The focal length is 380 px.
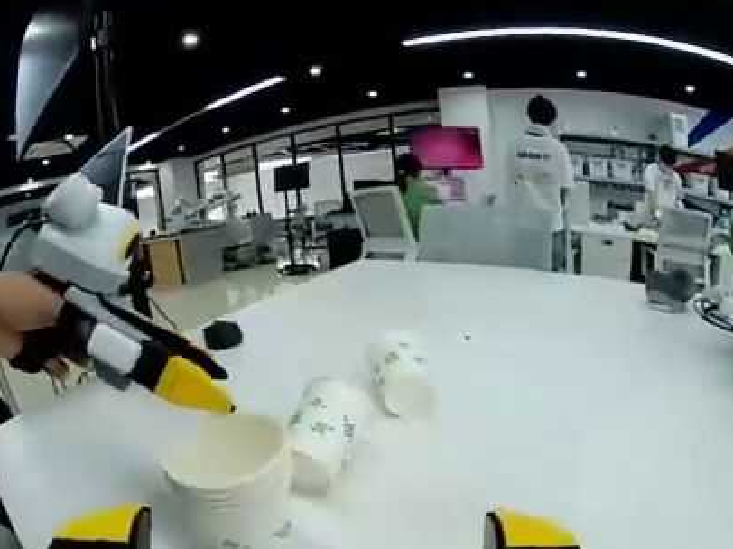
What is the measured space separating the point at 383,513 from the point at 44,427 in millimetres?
456

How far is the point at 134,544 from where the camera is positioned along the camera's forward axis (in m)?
0.062

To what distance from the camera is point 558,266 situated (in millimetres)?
2391

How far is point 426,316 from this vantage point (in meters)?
0.704

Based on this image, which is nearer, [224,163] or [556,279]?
[556,279]

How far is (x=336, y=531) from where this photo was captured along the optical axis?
0.232 meters

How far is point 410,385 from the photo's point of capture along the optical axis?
14.76 inches

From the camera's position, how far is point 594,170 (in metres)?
4.025

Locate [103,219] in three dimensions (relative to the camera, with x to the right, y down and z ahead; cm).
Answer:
(-17.9, -4.5, 21.8)

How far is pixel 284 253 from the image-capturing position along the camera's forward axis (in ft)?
17.324

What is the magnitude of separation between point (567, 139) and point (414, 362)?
4.912 m

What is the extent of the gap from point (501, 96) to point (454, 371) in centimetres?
513.2

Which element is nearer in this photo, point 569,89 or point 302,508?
point 302,508

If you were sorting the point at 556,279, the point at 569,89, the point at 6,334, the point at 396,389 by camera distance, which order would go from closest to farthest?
1. the point at 6,334
2. the point at 396,389
3. the point at 556,279
4. the point at 569,89

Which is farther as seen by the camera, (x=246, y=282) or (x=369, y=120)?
(x=369, y=120)

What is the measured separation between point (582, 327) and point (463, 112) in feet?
15.703

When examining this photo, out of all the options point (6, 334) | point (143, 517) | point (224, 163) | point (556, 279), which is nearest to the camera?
point (143, 517)

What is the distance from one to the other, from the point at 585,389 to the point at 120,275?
1.661ft

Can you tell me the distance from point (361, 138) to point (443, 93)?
1435 millimetres

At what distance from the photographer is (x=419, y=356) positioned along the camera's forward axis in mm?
405

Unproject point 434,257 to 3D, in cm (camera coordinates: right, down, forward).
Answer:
(22.3, -5.9, 124.3)

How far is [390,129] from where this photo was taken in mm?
5413

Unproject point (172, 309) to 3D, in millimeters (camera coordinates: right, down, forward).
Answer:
(-2020, 330, 3611)
